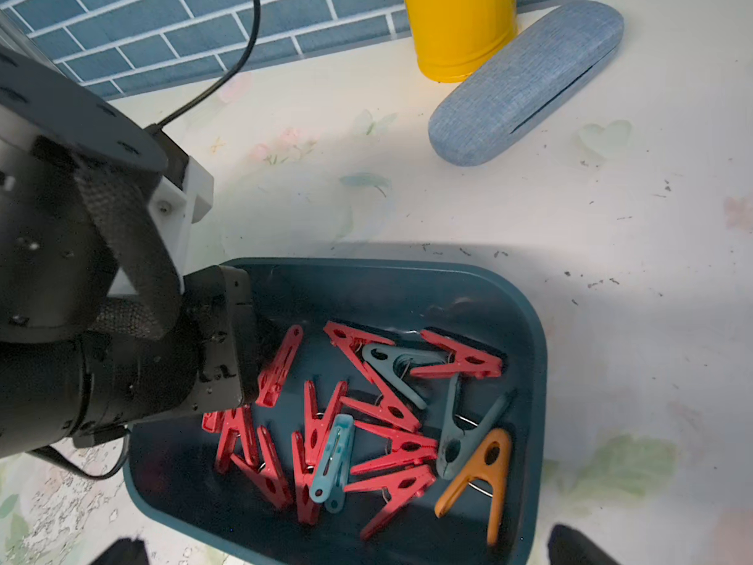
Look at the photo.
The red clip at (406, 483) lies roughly one hundred seventy-three millimetres from the fingertips.
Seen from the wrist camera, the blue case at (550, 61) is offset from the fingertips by one hundred fifty-eight millimetres right.
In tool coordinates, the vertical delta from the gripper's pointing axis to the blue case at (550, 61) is one hundred six millimetres up.
